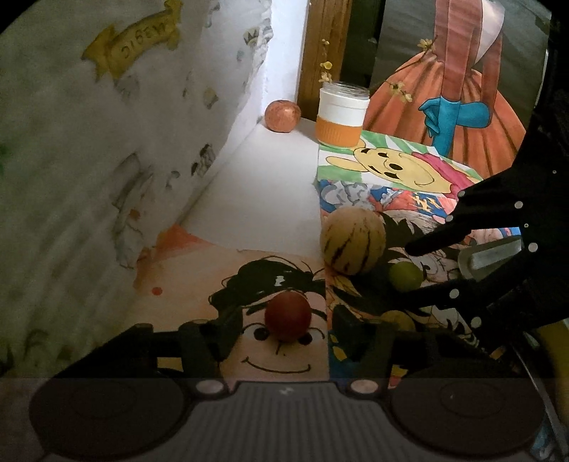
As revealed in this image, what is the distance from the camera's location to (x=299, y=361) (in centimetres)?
15.1

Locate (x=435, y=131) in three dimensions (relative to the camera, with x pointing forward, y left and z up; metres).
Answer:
(0.652, -0.449, 0.352)

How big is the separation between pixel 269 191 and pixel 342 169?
130mm

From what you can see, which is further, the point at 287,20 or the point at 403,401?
the point at 287,20

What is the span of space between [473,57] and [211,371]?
0.90m

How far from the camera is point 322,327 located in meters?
0.17

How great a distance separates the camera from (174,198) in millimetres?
169

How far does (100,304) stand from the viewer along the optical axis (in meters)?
0.10

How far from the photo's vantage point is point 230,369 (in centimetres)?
14.1

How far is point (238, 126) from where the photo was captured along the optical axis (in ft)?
1.15

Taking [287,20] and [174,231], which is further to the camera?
[287,20]

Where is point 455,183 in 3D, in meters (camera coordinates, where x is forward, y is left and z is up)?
(0.389, -0.299, 0.113)

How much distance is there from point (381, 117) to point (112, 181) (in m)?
0.75

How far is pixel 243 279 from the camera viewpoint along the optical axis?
0.637ft

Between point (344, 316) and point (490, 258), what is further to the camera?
point (490, 258)

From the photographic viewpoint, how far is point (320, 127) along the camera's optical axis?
1.341 ft

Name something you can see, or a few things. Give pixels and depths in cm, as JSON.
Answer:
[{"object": "dark red fruit", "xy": [288, 316], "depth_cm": 15.0}, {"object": "printed white cloth", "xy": [107, 141], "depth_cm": 7.9}, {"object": "reddish apple", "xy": [283, 116], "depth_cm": 41.5}, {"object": "smiling-face sheet", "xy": [277, 355], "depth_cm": 15.2}, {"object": "jar", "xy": [342, 113], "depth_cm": 37.4}, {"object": "table", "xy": [263, 184], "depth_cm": 30.0}]

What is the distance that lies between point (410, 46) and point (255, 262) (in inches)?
28.31
